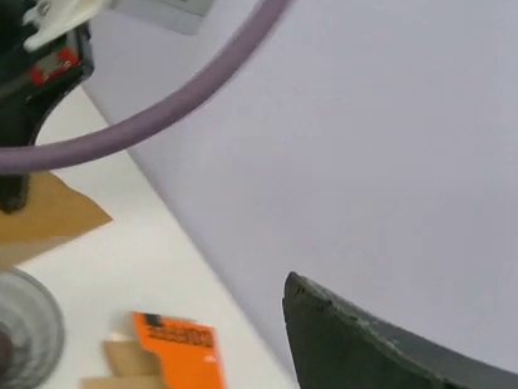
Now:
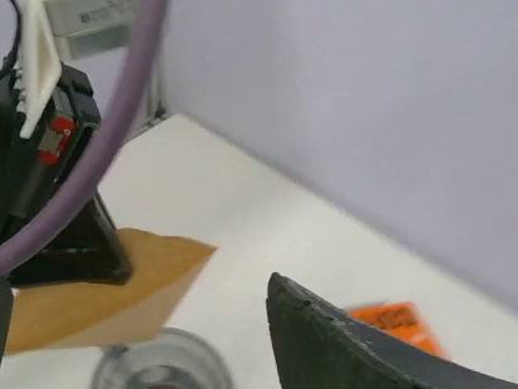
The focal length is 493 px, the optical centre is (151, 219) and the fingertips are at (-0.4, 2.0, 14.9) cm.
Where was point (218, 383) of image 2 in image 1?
[49, 337]
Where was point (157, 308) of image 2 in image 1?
[25, 250]
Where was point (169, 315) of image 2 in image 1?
[28, 258]
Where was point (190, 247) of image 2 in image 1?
[88, 209]
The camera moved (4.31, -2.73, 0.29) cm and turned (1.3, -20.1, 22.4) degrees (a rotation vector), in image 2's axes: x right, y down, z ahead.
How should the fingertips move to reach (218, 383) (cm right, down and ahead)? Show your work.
In image 1: (49, 337)
Lens distortion: small
Without the rotation = (49, 337) rotated by (-1.3, 20.1, -22.4) degrees = (275, 346)
Shift in x = 275 - 218 = 57 px
Pixels from centre = 275 - 151 = 124 px
Depth = (focal length * move right - pixels from centre * move ahead) / shift = (493 * 4.31 - 124 * 0.29) / 57 = (2124.83 - 35.96) / 57 = 2088.87 / 57 = 36.6 cm
Right of the camera = (x - centre x) * depth / focal length = (218 - 151) * 36.6 / 493 = 5.0 cm
Down from the camera = (y - centre y) * depth / focal length = (383 - 219) * 36.6 / 493 = 12.2 cm
Offset = (right, down, depth) - fingertips = (5.0, 12.2, 36.6) - (-0.4, 2.0, 14.9) = (5.4, 10.2, 21.7) cm
Between the fingers? no
